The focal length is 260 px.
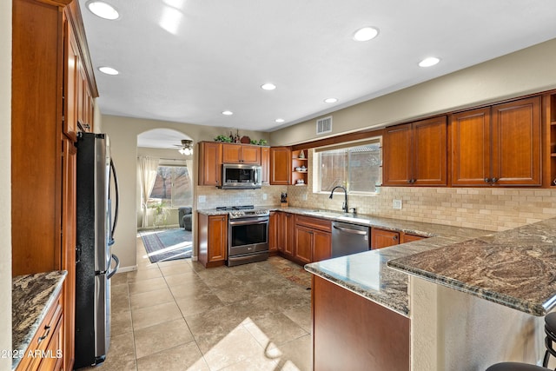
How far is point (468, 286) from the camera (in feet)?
2.26

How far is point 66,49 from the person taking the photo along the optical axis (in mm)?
1479

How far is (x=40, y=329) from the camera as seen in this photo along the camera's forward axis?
1.10m

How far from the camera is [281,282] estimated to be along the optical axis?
12.2 feet

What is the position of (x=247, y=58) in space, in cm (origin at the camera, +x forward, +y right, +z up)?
(230, -27, 110)

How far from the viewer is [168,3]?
62.6 inches

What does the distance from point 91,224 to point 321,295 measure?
170 centimetres

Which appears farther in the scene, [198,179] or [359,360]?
[198,179]

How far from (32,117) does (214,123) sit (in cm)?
351

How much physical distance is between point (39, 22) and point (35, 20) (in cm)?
2

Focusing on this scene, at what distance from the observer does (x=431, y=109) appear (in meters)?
2.75

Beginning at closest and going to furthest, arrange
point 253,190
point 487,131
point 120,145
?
point 487,131
point 120,145
point 253,190

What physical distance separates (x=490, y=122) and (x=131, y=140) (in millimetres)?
4706

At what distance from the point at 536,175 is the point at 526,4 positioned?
50.6 inches

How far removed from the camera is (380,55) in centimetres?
222

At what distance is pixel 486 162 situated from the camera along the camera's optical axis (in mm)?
2439

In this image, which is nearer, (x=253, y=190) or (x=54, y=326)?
(x=54, y=326)

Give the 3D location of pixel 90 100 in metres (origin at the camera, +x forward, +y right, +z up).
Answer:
(2.87, -2.03, 0.92)

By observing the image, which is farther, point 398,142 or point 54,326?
point 398,142

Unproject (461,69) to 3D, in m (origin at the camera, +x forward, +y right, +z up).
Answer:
(2.49, 1.73, 1.09)

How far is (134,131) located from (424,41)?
418 centimetres

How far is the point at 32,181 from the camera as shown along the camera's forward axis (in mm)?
1433

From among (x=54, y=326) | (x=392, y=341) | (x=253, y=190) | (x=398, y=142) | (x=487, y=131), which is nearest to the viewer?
(x=392, y=341)
